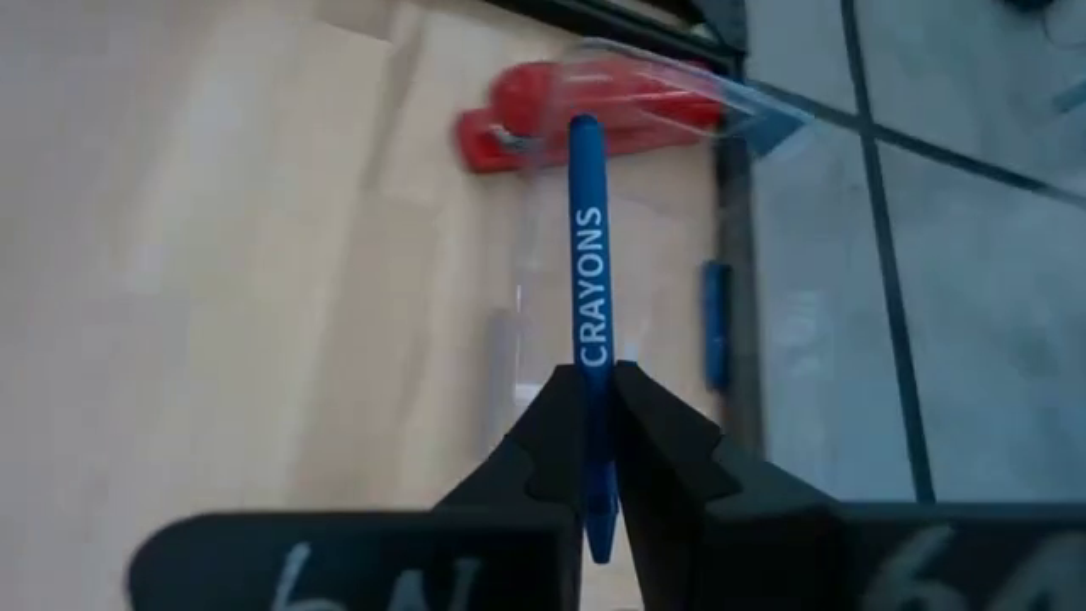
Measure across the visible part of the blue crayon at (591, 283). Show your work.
Real size ≈ 8.8 cm
Edge pixels: (586, 114), (600, 562)
Size in the image = √((600 − 586)² + (562 − 114)²) = 448 px
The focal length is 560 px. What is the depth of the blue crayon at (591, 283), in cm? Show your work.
Distance = focal length × real size ÷ size in the image = 560 × 8.8 ÷ 448 = 11.0 cm
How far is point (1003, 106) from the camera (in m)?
2.029
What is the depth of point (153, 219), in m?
0.272
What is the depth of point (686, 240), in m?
0.382
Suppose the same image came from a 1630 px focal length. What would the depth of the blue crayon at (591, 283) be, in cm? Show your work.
Distance = focal length × real size ÷ size in the image = 1630 × 8.8 ÷ 448 = 32.0 cm
